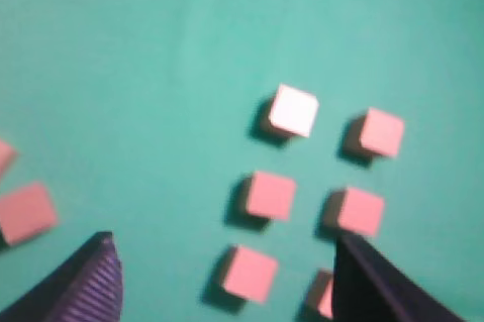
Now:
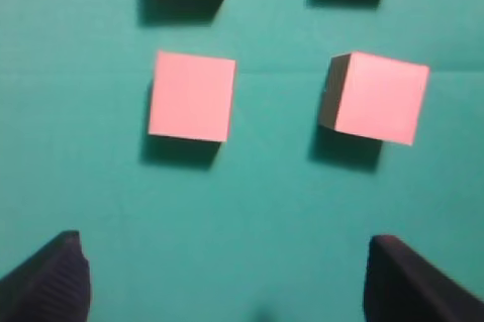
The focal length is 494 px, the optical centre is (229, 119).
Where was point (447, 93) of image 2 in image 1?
hidden
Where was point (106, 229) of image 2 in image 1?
[147, 320]
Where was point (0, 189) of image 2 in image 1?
hidden
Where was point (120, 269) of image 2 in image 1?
out of view
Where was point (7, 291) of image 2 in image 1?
on the gripper
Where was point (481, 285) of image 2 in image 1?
out of view
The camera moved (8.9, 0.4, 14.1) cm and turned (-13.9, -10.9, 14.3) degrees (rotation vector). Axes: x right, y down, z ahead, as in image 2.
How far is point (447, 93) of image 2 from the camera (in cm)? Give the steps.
In image 1: hidden, so can't triangulate
Depth by eye: about 21.4 cm
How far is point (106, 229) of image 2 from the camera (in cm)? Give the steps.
In image 1: (147, 320)
Lens distortion: small
With the camera's turn undone = (147, 320) rotated by (13.9, 10.9, -14.3) degrees = (278, 192)
Shift in x = 278 - 106 = 172 px
Pixels from centre = 278 - 229 = 49 px
Depth = (focal length * move right - pixels from centre * move ahead) / shift = (494 * 8.9 - 49 * 14.1) / 172 = (4396.6 - 690.9) / 172 = 3705.7 / 172 = 21.5 cm
